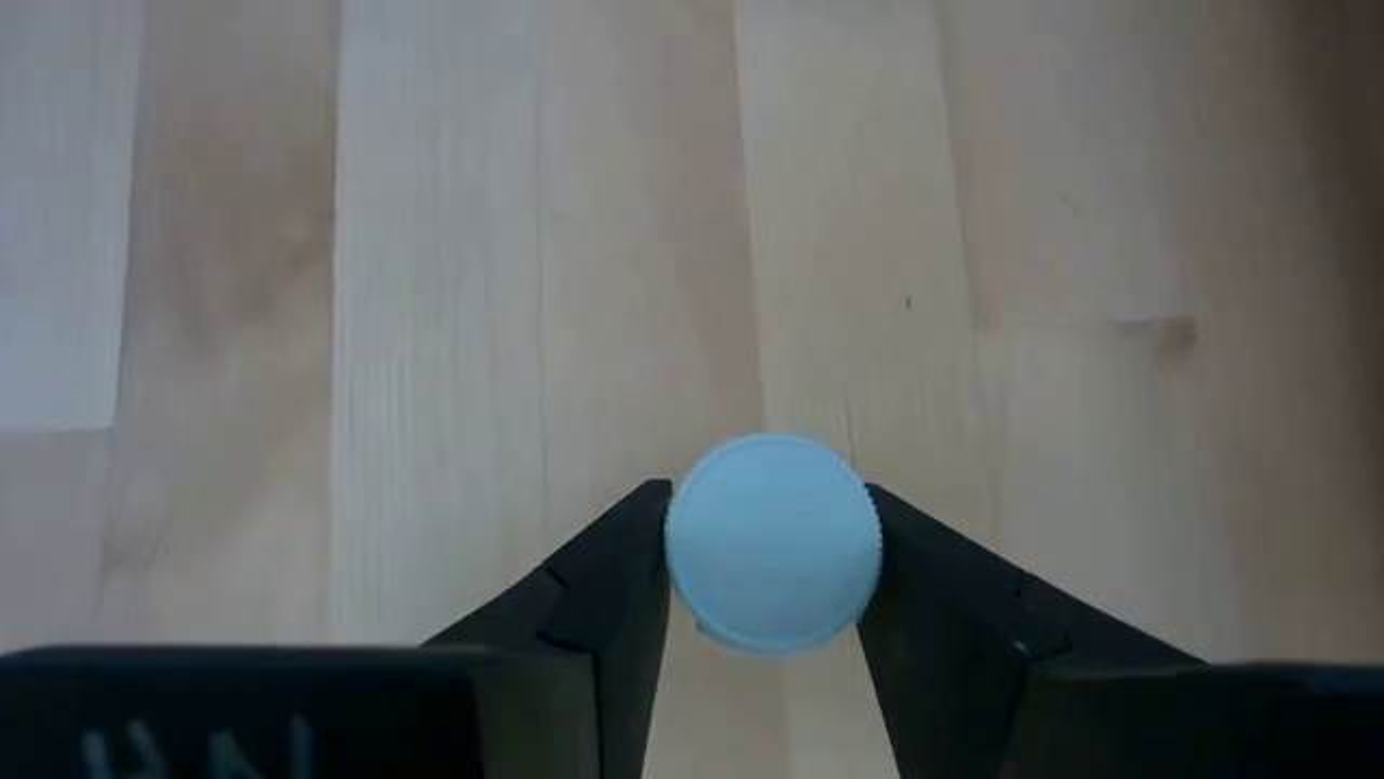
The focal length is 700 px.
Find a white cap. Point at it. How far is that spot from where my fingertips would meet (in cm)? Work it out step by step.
Where the fingertips would meet: at (763, 519), depth ≈ 11.0 cm
White cap: at (773, 539), depth ≈ 8.9 cm
Forward = object depth - fingertip depth = 8.9 - 11.0 = -2.1 cm
Right of the fingertips ≈ -0.1 cm
Down from the fingertips ≈ -0.1 cm
Straight-line distance = √(forward² + right² + down²) = √((-2.1)² + (-0.1)² + (-0.1)²) = 2.1 cm
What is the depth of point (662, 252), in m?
0.154
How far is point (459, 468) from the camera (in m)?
0.148
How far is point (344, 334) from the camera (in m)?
0.153
